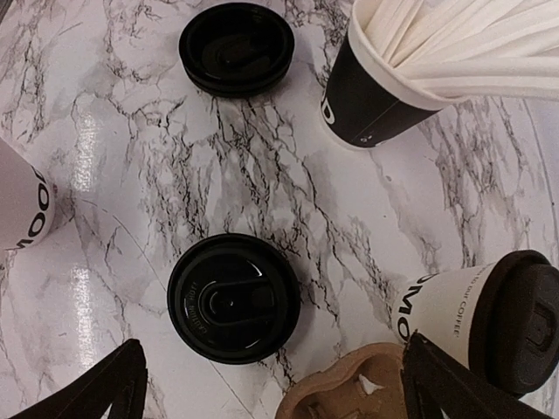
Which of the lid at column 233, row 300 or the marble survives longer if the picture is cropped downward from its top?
The lid

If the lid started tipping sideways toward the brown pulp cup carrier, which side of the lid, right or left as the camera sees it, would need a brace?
Right

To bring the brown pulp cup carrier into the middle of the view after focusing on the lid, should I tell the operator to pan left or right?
Right

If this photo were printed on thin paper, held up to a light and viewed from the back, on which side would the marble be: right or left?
Right

